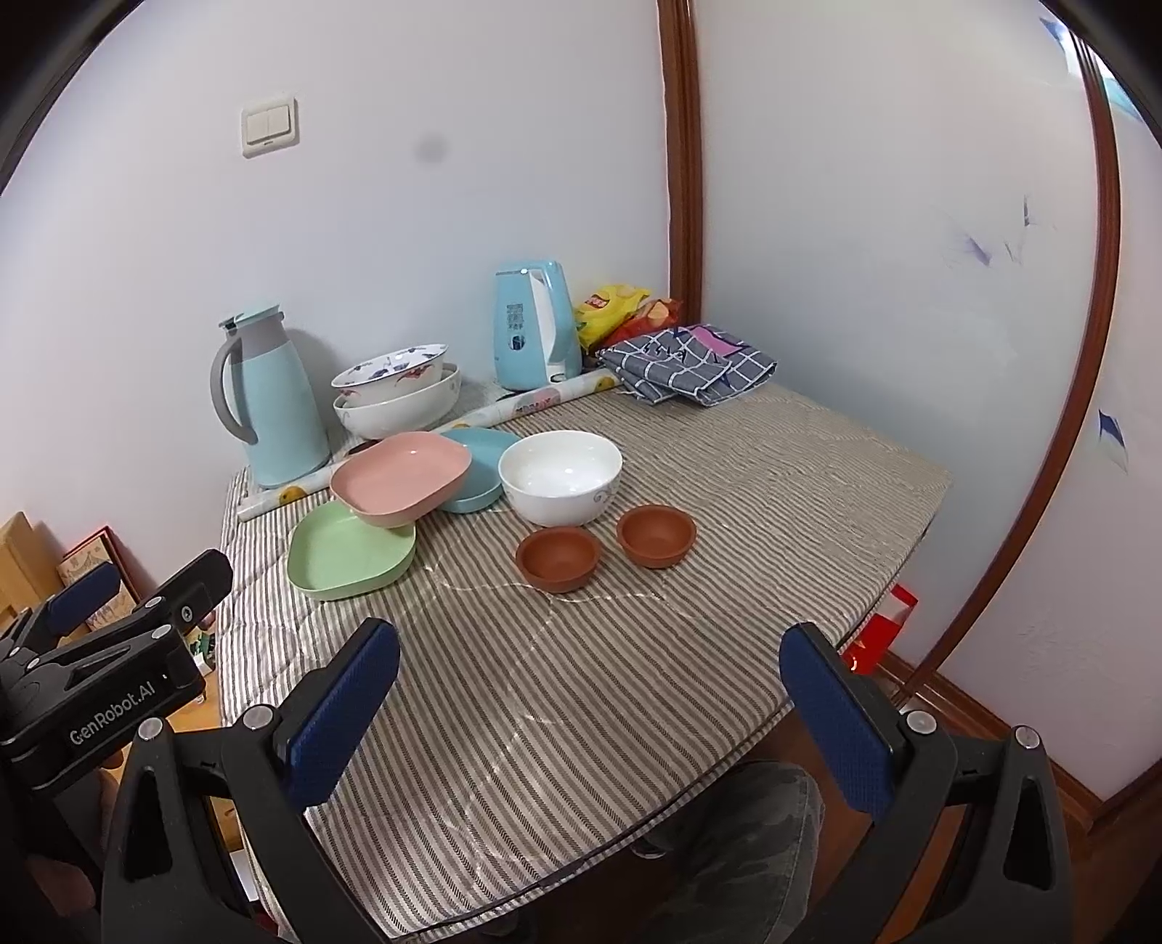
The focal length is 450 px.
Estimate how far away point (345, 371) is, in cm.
59.5
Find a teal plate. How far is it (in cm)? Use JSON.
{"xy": [481, 486], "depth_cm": 49.3}
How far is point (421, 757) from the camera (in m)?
0.252
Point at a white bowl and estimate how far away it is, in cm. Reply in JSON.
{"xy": [558, 476], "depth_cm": 47.9}
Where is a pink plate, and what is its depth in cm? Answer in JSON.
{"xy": [409, 473], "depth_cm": 46.6}
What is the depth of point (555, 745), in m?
0.265
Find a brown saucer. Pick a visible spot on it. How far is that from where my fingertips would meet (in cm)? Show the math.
Where the fingertips would meet: pixel (593, 617), depth ≈ 12.9 cm
Brown saucer: pixel (554, 558), depth ≈ 39.0 cm
Forward = object depth - fingertip depth = 39.0 - 12.9 = 26.1 cm
Right of the fingertips ≈ -3.2 cm
Down from the fingertips ≈ 2.0 cm
Total distance = √(forward² + right² + down²) = √(26.1² + (-3.2)² + 2.0²) = 26.4 cm
